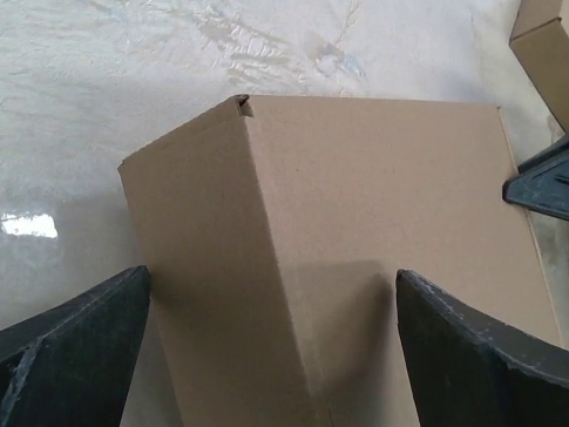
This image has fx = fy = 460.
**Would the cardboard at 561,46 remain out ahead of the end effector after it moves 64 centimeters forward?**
No.

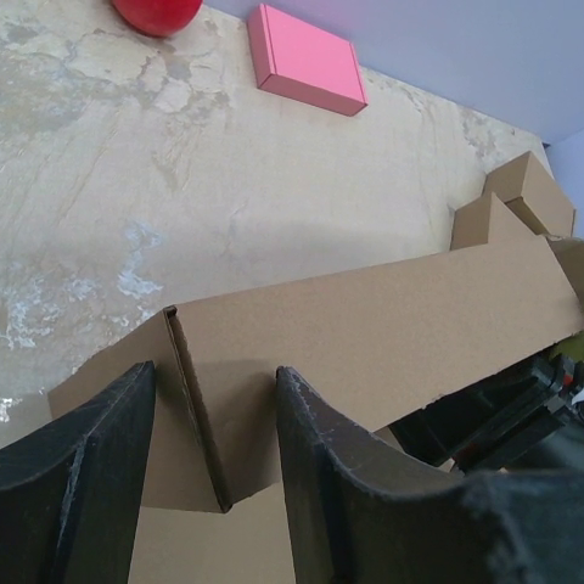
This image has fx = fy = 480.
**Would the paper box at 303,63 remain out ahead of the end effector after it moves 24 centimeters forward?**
Yes.

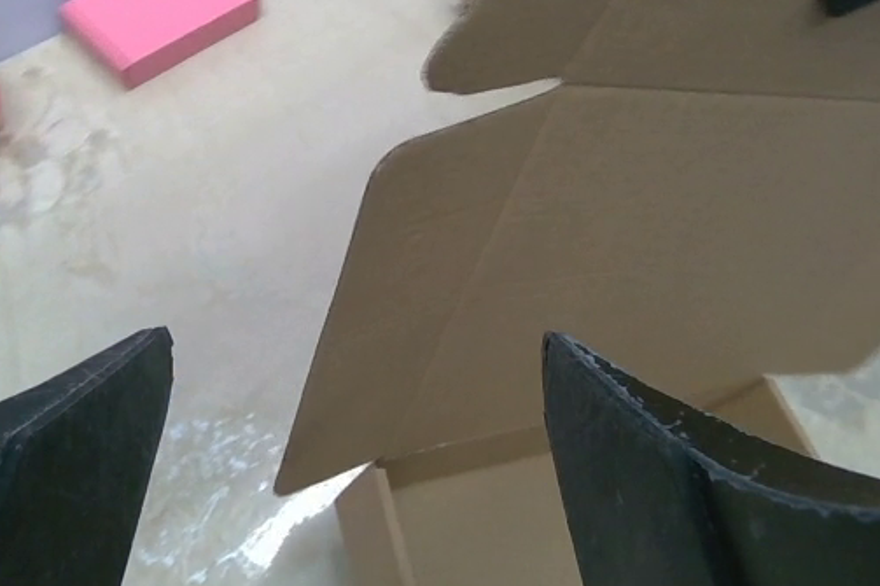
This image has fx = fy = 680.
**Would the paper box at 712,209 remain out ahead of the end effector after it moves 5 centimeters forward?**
Yes.

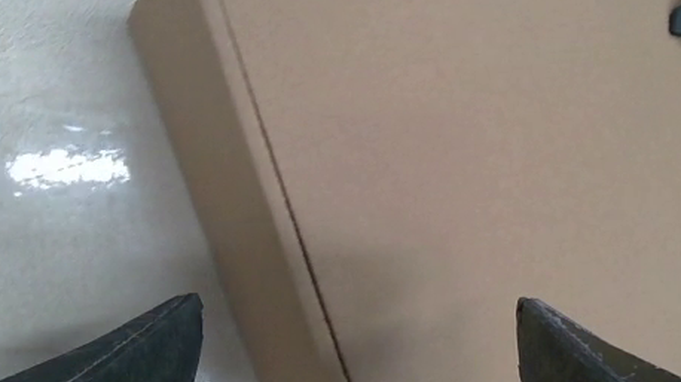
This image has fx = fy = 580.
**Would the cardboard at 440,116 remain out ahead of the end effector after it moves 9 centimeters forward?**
No.

